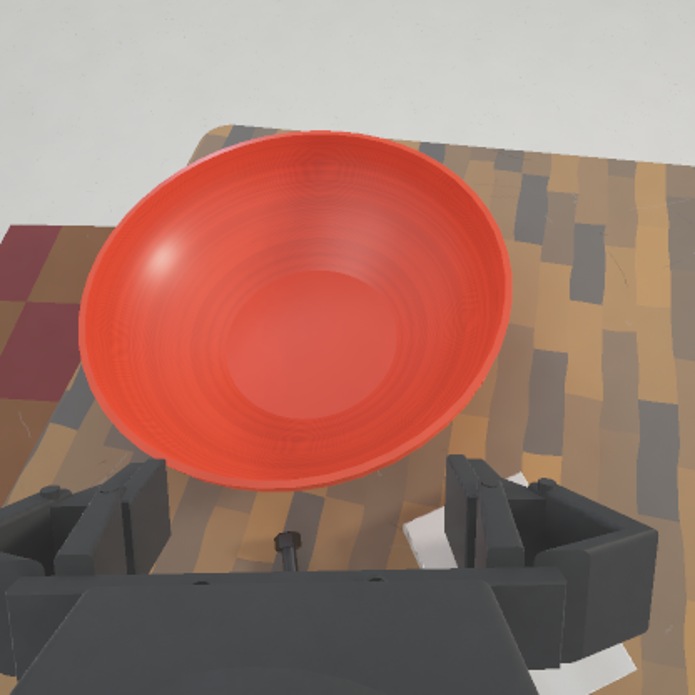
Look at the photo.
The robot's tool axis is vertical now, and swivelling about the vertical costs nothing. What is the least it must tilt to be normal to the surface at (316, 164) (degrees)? 64°
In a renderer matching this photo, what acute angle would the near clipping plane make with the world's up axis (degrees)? 59°
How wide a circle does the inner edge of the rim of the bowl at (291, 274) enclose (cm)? 17 cm
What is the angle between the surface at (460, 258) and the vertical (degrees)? 38°
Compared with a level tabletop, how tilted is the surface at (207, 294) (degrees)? 36°
